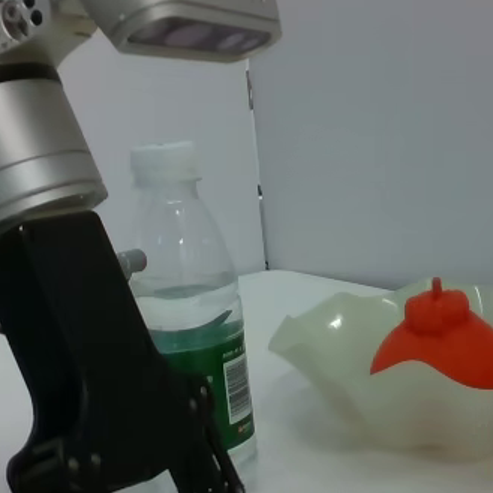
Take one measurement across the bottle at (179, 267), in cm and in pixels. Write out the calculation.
Real span ≈ 17.0 cm
Opposite edges: (140, 149), (248, 477)
Span in pixels = √((248 - 140)² + (477 - 149)²) = 345 px
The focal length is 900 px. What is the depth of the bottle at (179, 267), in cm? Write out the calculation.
Distance from the camera = focal length · real span / span in pixels = 900 · 17.0 / 345 = 44.3 cm
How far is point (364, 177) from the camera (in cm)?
90.5
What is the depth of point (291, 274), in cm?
101.3
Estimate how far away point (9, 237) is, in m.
0.28
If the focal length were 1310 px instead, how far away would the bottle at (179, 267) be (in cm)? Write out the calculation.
Distance from the camera = focal length · real span / span in pixels = 1310 · 17.0 / 345 = 64.6 cm
